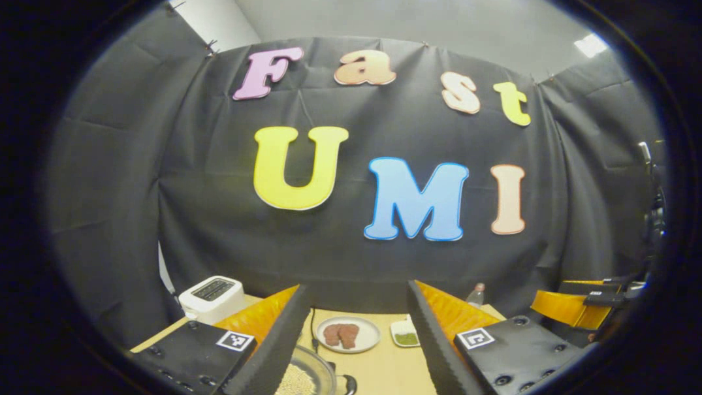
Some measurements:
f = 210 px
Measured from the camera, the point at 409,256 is 58 centimetres away.
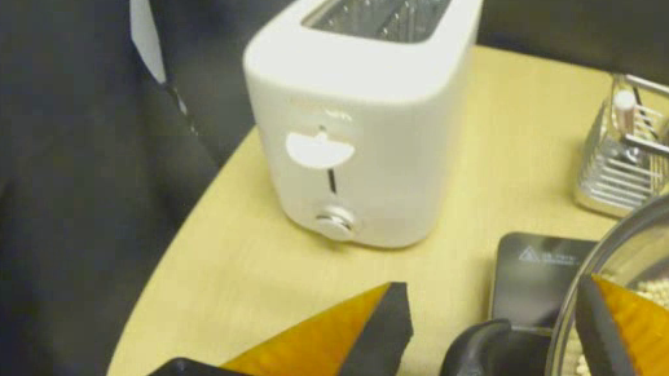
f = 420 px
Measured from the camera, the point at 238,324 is 29 centimetres away.
